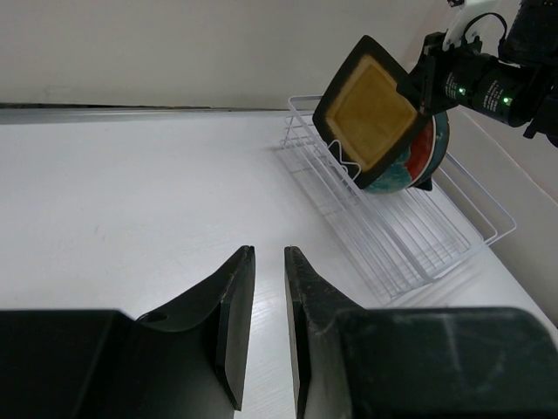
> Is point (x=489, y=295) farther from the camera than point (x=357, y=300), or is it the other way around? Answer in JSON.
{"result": "point (x=489, y=295)"}
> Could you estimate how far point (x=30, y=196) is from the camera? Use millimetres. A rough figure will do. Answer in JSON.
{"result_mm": 457}
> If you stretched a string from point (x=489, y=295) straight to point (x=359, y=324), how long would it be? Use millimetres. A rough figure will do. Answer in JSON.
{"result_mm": 769}
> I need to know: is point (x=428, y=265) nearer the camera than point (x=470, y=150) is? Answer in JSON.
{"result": true}
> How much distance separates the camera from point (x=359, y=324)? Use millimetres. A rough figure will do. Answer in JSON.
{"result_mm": 33}
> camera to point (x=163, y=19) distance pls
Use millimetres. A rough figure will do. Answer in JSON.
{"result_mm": 545}
